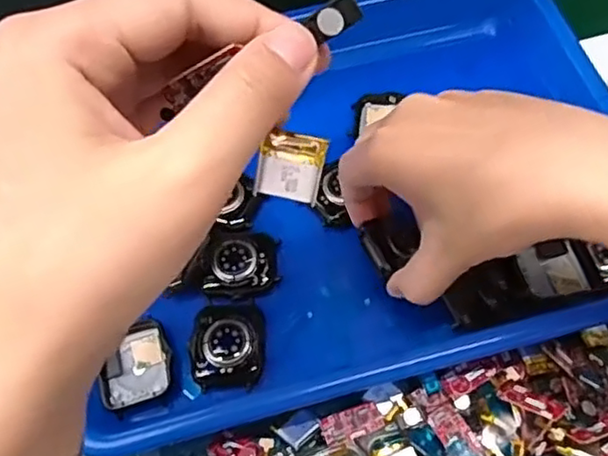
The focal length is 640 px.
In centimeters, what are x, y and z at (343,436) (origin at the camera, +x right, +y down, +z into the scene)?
(1.9, 10.1, 31.0)

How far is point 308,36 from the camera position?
0.167 meters

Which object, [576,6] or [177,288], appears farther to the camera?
[576,6]

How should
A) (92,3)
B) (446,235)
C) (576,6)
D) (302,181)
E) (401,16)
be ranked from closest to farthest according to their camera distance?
(92,3) < (302,181) < (446,235) < (401,16) < (576,6)

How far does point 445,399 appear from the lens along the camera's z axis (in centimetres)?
31.1

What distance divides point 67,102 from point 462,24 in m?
0.353

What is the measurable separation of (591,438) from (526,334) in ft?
0.203

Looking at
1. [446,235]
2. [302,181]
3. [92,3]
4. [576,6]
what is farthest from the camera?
[576,6]

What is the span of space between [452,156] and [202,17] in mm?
121

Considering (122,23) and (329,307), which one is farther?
(329,307)

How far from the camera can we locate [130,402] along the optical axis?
31.8 centimetres

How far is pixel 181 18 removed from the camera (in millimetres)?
159

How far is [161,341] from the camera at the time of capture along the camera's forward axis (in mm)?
326

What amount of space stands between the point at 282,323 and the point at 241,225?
0.061 metres

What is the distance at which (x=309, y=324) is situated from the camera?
1.097 ft

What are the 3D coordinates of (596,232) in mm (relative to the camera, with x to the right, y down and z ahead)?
(108, 2, 235)

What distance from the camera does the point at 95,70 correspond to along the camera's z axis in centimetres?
15.0

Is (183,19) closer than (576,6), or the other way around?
(183,19)

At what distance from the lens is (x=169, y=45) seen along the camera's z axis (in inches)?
6.35

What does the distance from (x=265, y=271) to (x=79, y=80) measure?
0.680 feet

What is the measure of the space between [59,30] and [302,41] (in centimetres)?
5.8

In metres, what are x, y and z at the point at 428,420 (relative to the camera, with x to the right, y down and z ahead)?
(0.060, 0.093, 0.309)

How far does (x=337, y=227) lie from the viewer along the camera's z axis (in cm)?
35.6
